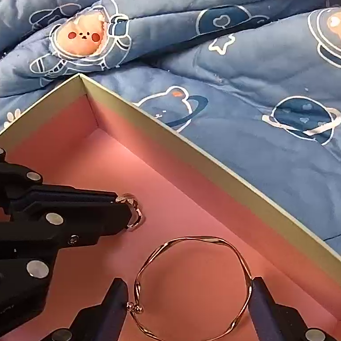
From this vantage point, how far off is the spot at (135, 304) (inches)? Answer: Approx. 4.8in
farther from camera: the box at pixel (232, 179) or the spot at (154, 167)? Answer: The spot at (154, 167)
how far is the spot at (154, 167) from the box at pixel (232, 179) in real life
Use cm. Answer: Approx. 6.5cm
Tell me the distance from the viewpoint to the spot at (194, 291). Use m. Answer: Approx. 0.124m
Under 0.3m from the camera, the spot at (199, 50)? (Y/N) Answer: Y
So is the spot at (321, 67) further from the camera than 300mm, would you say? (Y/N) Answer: N
